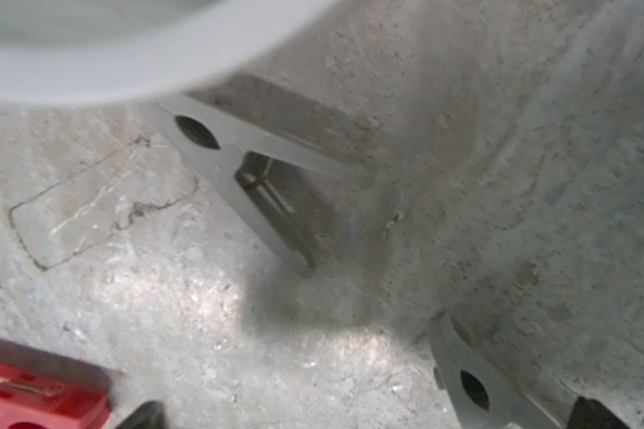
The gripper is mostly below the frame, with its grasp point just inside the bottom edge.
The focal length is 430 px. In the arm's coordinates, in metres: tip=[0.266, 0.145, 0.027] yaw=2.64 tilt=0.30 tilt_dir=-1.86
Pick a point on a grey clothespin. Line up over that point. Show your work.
Grey clothespin: pixel (230, 150)
Spot straight below the gripper: (367, 362)
Gap right in the picture: about -0.035 m
Gap up in the picture: about 0.056 m
Picture right, in the arm's axes = (cos(yaw), sin(yaw)) = (cos(2.64), sin(2.64)) = (-0.877, 0.481)
Picture up, in the arm's axes = (-sin(yaw), cos(yaw)) = (-0.481, -0.877)
Move = gap right * picture right + gap up * picture up = -0.035 * (-0.877, 0.481) + 0.056 * (-0.481, -0.877) = (0.004, -0.066) m
New position = tip + move = (0.266, 0.145) + (0.004, -0.066) = (0.270, 0.079) m
Distance to move = sqrt(0.004^2 + (-0.066)^2) = 0.066 m
Lined up already (within 0.02 m)? 0.066 >= 0.02, so no
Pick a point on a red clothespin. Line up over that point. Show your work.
Red clothespin: pixel (44, 413)
Spot straight below the gripper: (367, 362)
Gap right in the picture: about -0.086 m
Gap up in the picture: about -0.010 m
Picture right, in the arm's axes = (cos(yaw), sin(yaw)) = (cos(2.64), sin(2.64)) = (-0.877, 0.481)
Picture up, in the arm's axes = (-sin(yaw), cos(yaw)) = (-0.481, -0.877)
Move = gap right * picture right + gap up * picture up = -0.086 * (-0.877, 0.481) + (-0.010) * (-0.481, -0.877) = (0.080, -0.033) m
New position = tip + move = (0.266, 0.145) + (0.080, -0.033) = (0.346, 0.112) m
Distance to move = sqrt(0.080^2 + (-0.033)^2) = 0.087 m
Lined up already (within 0.02 m)? 0.087 >= 0.02, so no
